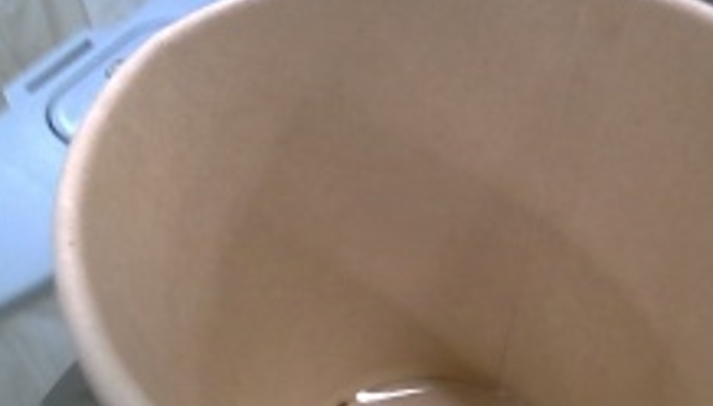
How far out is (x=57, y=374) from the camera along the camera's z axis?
0.132 meters

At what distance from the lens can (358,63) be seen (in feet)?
0.312

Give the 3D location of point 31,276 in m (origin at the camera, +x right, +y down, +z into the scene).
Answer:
(-0.058, 0.013, 0.127)

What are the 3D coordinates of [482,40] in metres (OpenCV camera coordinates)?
(0.016, -0.021, 0.094)

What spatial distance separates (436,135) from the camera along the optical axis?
0.104 meters

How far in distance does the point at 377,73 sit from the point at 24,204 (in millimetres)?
76

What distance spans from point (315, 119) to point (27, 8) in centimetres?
23.9

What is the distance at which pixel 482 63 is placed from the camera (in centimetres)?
9.6

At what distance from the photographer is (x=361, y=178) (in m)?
0.109

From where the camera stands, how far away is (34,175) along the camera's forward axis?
13.7cm

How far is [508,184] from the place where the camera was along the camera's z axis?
0.362ft

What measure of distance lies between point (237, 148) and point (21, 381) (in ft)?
0.252

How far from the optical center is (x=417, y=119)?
0.334 feet

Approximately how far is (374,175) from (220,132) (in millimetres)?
29

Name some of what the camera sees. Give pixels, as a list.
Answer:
- cup (495, 289)
